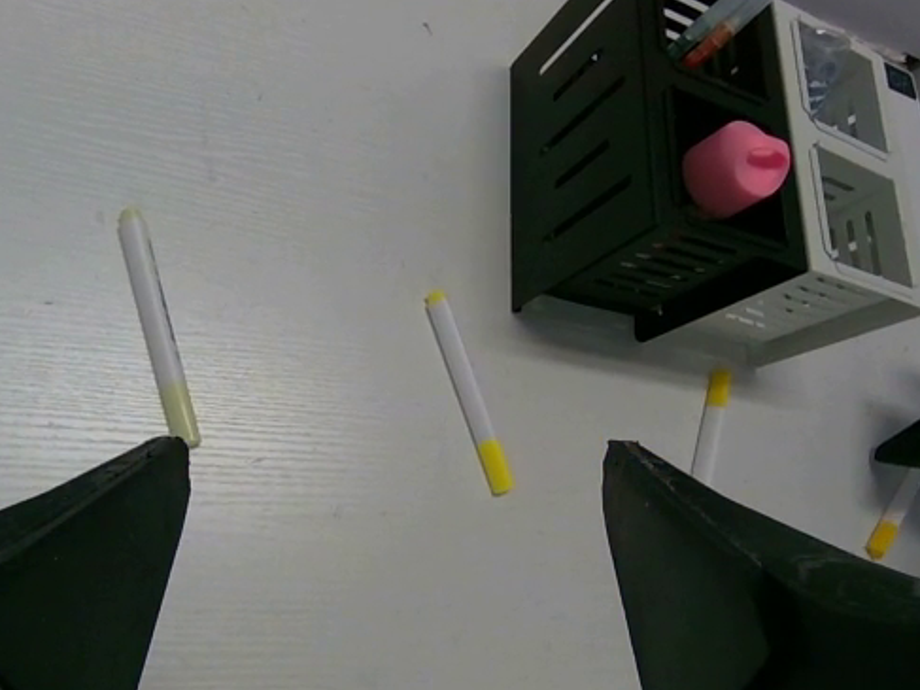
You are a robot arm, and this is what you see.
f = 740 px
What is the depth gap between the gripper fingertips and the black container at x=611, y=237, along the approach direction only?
21.6 cm

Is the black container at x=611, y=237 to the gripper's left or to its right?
Right

